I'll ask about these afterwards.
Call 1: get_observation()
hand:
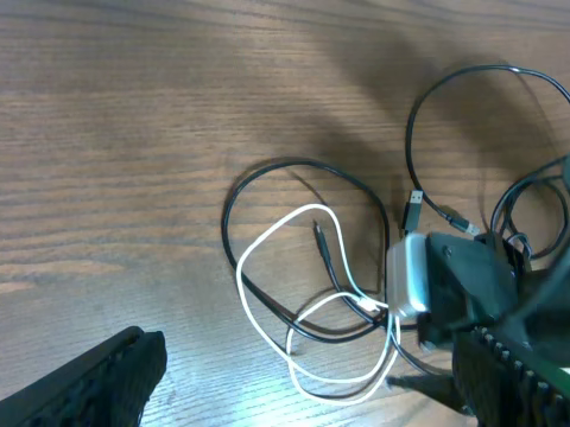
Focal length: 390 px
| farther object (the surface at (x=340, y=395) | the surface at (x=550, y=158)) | The surface at (x=550, y=158). |
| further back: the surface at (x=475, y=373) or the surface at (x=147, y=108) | The surface at (x=147, y=108). |
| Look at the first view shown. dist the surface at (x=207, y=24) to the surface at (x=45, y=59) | 12.9 cm. |
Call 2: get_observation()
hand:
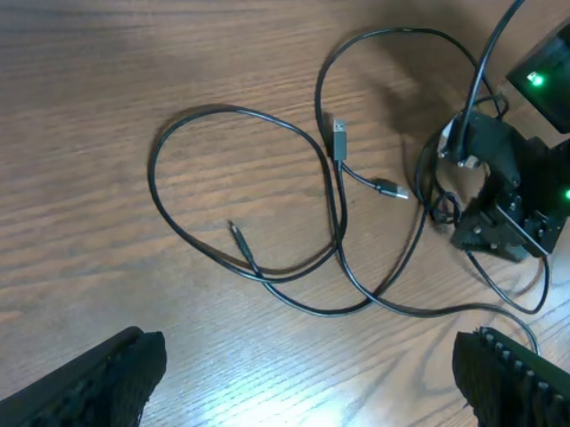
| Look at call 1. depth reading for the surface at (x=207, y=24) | 34.1 cm. |
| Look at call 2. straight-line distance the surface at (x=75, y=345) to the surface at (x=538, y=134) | 57.7 cm. |
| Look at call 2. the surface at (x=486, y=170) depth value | 45.6 cm. |
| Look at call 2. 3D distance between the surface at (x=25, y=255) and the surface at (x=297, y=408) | 25.3 cm. |
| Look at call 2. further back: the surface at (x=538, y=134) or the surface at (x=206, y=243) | The surface at (x=538, y=134). |
